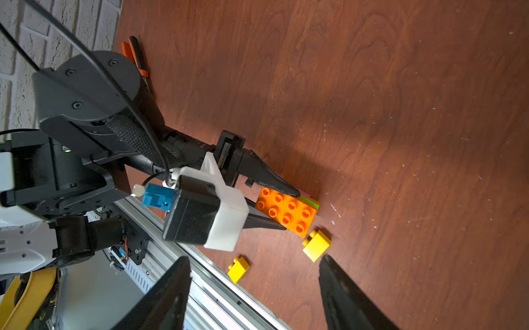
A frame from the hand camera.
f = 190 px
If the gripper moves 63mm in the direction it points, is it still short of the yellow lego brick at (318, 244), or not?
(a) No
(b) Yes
b
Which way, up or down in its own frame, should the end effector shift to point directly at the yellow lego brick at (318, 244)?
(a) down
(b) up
a
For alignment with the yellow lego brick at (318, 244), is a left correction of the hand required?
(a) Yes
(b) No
b
